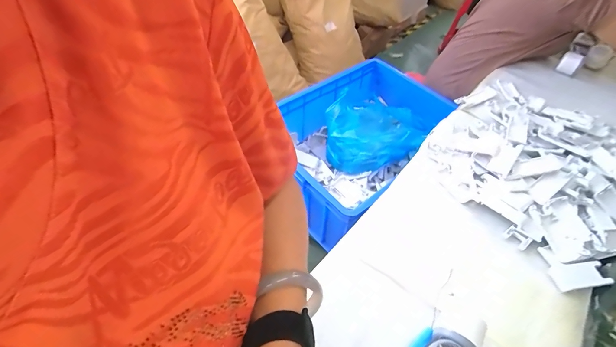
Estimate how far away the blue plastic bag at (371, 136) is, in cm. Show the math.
Endpoints: (327, 128), (430, 128)
Actual size ≈ 31.2 cm
Size in the image = 430 − 327 = 103 px
Focal length ≈ 320 px
Distance from the camera = focal length × actual size ÷ size in the image = 320 × 31.2 ÷ 103 = 96.9 cm
